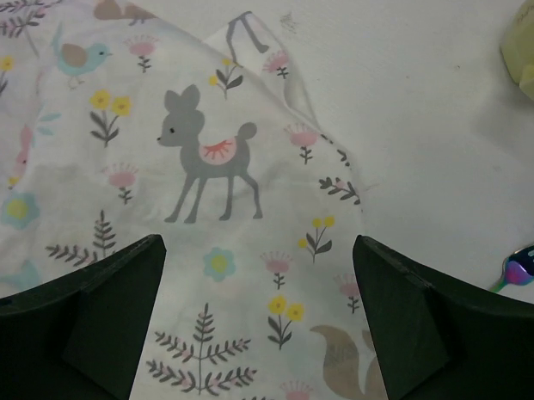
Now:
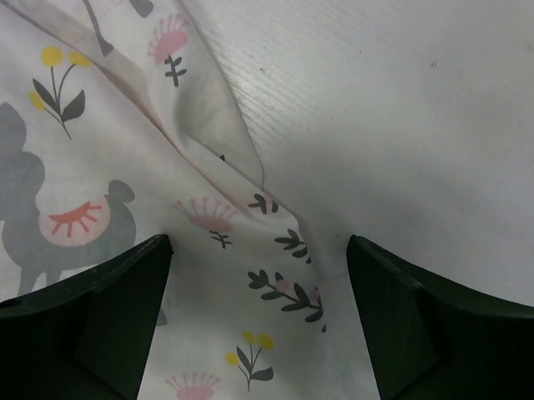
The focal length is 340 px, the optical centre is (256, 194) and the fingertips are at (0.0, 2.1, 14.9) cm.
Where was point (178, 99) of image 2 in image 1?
[285, 85]
